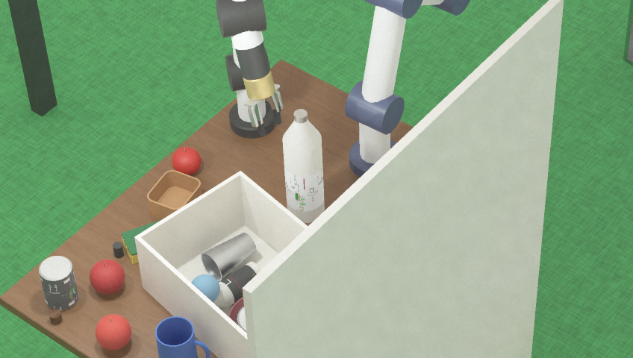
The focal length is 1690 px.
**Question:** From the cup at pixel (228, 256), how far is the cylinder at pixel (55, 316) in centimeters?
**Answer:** 40 centimeters

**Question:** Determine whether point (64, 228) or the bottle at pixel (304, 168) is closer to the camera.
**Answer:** The bottle at pixel (304, 168)

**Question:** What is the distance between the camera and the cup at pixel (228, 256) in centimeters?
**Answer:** 379 centimeters

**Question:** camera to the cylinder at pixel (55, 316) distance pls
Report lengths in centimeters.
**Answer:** 374 centimeters

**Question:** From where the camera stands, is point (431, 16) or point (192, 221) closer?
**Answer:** Point (192, 221)

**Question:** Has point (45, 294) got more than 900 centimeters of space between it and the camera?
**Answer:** Nope

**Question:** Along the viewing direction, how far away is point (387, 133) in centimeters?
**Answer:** 393 centimeters

